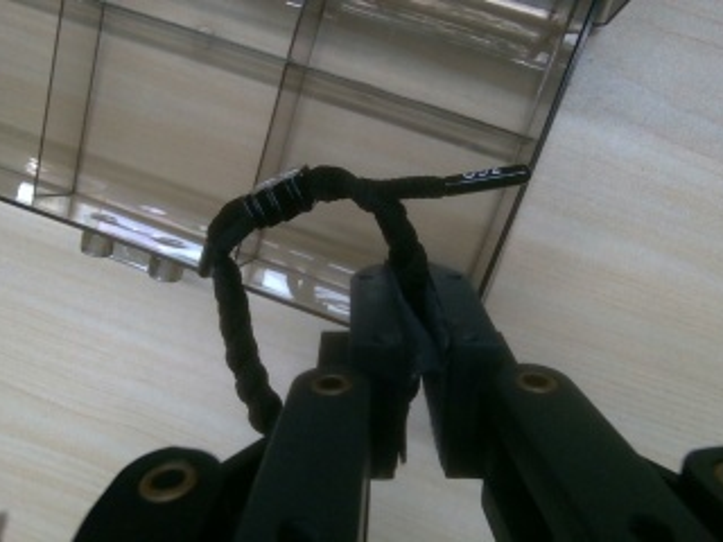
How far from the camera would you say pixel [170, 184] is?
From where the picture was taken, pixel [170, 184] is about 169 mm away.
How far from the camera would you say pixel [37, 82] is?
From where the picture was taken, pixel [37, 82] is about 169 mm away.
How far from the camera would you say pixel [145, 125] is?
From where the picture was taken, pixel [145, 125] is about 166 mm away.
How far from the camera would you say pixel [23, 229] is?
From where the picture was taken, pixel [23, 229] is about 180 mm away.
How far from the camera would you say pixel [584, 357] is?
From where the picture was taken, pixel [584, 357] is about 160 mm away.
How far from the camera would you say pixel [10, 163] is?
From where the picture was taken, pixel [10, 163] is about 175 mm away.
